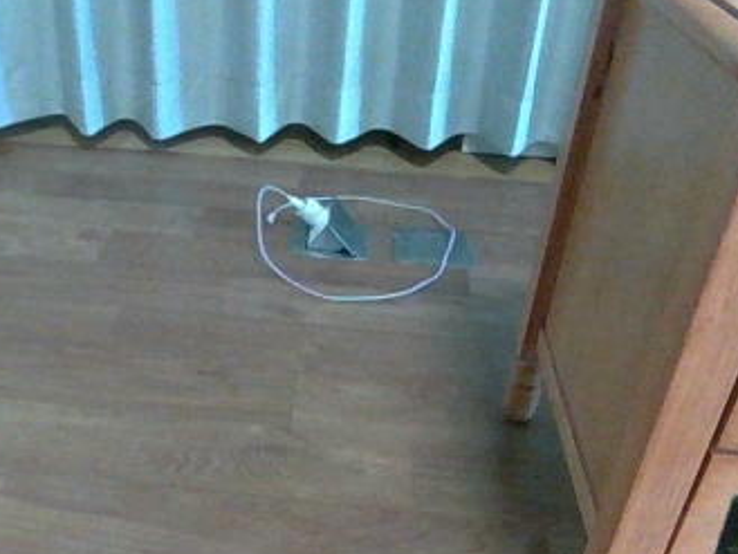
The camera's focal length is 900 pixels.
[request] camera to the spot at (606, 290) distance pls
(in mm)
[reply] about 736 mm
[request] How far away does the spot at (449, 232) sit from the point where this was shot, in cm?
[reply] about 148.2 cm
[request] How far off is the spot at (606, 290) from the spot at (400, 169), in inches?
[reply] about 39.0 in
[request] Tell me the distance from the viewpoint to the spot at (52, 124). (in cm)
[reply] about 171.2 cm
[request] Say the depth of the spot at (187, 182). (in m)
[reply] about 1.553 m
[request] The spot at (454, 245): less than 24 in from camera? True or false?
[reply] false
